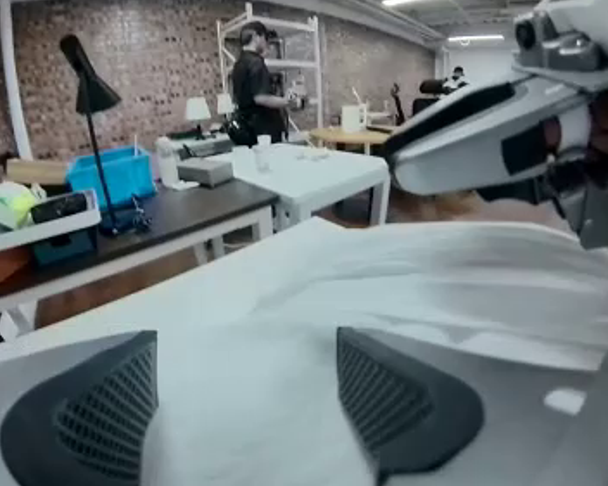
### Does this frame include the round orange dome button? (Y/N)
N.

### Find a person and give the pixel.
(253, 89)

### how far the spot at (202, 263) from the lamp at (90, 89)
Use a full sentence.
The distance of the spot at (202, 263) from the lamp at (90, 89) is about 1.19 meters.

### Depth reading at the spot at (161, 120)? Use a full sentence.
The spot at (161, 120) is at a depth of 2.19 meters.

